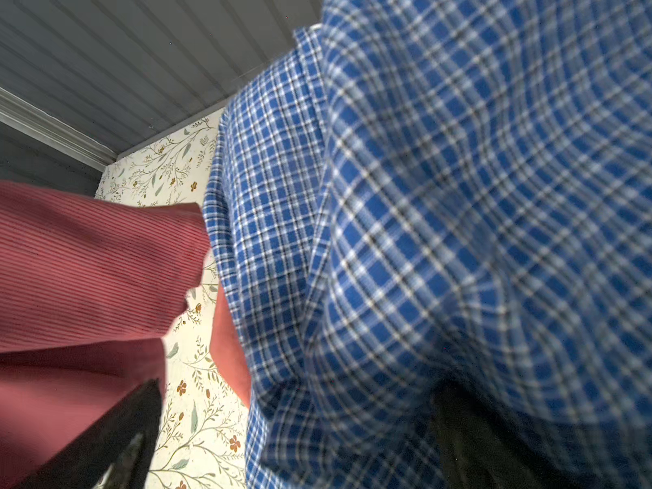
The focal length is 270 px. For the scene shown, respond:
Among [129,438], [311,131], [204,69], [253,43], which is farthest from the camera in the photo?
[204,69]

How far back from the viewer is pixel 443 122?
7.3cm

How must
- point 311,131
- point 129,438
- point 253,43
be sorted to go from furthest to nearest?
point 253,43 → point 311,131 → point 129,438

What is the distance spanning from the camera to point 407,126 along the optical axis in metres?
0.069

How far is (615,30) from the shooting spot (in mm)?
82

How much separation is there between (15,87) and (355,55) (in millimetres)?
814

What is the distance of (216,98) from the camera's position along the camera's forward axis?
525 millimetres

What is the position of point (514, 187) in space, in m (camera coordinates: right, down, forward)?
(0.046, -0.013, 0.072)

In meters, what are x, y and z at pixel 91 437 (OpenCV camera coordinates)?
(-0.056, 0.043, 0.061)

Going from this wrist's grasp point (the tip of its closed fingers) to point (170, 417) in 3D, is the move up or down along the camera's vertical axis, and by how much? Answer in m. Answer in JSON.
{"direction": "down", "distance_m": 0.155}

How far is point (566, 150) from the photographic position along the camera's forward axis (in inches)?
2.95

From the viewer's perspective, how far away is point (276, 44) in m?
0.425

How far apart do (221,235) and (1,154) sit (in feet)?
2.508

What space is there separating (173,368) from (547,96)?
426 mm

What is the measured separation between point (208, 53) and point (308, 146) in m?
0.464

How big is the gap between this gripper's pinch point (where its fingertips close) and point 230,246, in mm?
70

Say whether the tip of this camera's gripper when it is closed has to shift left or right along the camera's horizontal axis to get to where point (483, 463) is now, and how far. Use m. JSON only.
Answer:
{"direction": "right", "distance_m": 0.044}

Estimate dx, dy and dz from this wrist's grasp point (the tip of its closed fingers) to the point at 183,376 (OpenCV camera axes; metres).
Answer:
(-0.176, 0.111, 0.247)

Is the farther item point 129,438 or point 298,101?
point 298,101

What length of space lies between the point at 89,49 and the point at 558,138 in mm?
651

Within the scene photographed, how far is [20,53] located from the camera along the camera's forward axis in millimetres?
429

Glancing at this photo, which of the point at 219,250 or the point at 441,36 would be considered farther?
the point at 219,250

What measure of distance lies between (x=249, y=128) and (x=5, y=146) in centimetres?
78.2

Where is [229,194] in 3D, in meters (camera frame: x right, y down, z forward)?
(-0.046, -0.022, 0.125)

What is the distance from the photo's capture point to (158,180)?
1.681ft

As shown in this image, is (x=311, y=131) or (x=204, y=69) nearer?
(x=311, y=131)

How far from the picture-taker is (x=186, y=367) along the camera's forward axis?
34.3cm
